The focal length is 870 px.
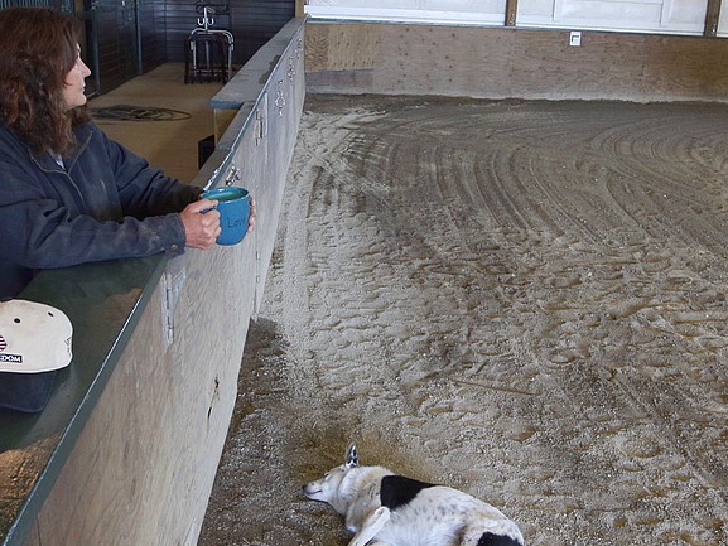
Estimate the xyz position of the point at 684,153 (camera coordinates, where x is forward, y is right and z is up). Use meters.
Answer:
(9.58, 3.53, 1.32)

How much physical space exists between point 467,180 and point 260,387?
14.4 ft

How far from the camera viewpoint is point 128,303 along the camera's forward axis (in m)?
1.71

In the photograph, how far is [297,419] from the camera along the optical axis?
3754 mm

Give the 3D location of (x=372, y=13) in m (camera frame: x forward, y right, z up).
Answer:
(13.60, 0.14, 4.11)

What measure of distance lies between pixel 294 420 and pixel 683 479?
1.58 metres

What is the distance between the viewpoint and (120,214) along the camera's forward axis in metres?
2.63

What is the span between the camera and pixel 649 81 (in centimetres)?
1394

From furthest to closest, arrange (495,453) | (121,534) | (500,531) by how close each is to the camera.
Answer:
(495,453)
(500,531)
(121,534)

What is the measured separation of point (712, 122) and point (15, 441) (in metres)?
12.2

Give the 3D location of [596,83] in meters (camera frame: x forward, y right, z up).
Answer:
(13.89, 3.72, 3.04)

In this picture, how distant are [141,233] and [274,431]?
1824 millimetres

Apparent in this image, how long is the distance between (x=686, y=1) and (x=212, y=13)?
28.4 ft

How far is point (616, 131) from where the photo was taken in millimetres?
10813

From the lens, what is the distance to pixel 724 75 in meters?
13.9

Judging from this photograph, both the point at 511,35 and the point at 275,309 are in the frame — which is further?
the point at 511,35

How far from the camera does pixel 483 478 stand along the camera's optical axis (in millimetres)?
3353

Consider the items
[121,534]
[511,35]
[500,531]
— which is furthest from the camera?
[511,35]

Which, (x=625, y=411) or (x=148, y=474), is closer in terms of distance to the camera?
(x=148, y=474)

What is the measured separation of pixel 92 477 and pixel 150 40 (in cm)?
1565

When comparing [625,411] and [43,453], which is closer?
[43,453]

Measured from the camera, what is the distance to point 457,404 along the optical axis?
12.8ft

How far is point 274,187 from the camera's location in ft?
19.5
